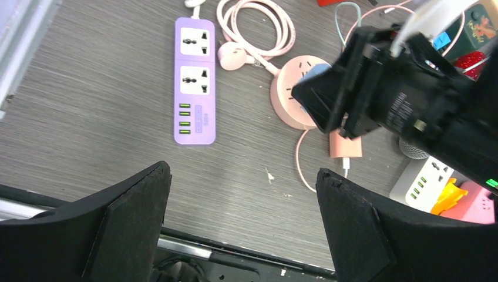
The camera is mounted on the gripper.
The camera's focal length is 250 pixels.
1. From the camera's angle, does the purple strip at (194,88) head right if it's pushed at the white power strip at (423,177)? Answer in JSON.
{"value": "yes"}
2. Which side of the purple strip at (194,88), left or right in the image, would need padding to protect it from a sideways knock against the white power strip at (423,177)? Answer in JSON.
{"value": "right"}
